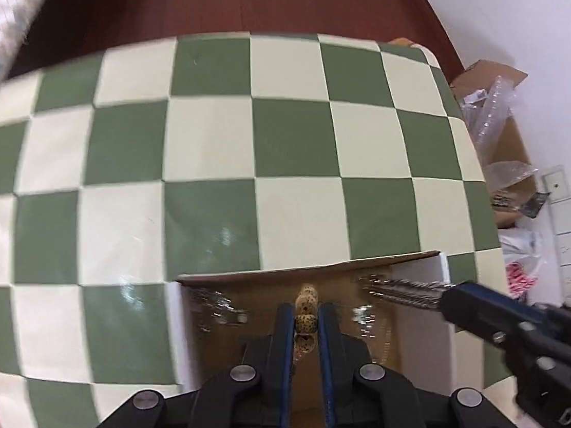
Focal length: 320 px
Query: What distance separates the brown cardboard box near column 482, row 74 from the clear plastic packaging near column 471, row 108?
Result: ~13.9 cm
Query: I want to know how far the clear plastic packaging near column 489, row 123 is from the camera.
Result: It's roughly 73.8 cm from the lens.
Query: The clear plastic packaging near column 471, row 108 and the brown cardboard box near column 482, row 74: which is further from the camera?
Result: The clear plastic packaging is further.
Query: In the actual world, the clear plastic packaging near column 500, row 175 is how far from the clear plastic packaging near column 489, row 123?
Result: Looks like 15.1 cm.
